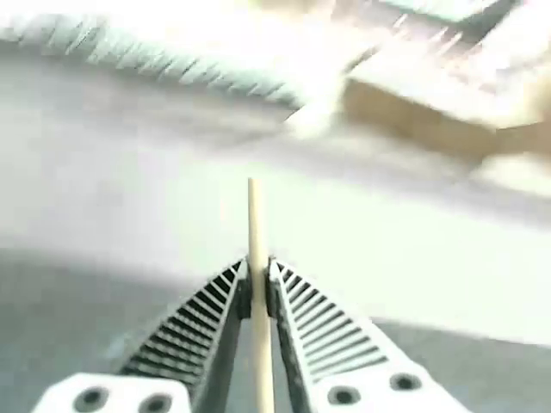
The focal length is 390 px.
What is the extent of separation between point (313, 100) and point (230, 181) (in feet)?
0.442

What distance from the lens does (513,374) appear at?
0.550 metres

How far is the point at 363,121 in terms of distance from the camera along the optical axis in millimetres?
418

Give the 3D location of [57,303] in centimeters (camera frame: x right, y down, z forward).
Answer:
(-26.4, 11.7, 47.4)

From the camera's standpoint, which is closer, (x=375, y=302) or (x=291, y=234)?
(x=291, y=234)

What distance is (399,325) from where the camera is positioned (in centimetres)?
57.6

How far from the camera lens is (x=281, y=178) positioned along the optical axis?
454 millimetres

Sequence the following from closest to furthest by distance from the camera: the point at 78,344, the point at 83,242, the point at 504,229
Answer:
the point at 78,344
the point at 504,229
the point at 83,242

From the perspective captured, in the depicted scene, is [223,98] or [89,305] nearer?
[223,98]

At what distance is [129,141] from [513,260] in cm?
50.1

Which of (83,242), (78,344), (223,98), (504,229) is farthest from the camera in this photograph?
(83,242)

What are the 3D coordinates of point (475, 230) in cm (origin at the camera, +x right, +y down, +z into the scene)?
(24.9, 2.9, 48.4)

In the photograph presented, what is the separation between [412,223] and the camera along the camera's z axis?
48.1 centimetres

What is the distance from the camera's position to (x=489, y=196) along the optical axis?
45.4 centimetres

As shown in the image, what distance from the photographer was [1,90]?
41.3cm

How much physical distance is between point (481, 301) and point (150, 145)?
1.614 feet

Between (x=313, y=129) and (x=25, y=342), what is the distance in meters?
0.391

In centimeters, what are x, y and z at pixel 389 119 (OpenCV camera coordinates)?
(12.1, -9.2, 41.1)

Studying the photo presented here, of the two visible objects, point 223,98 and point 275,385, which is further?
point 275,385

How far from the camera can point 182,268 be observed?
1.769ft

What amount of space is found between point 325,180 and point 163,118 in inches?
7.63

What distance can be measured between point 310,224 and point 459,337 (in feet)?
1.002

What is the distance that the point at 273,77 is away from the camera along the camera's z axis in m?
0.401
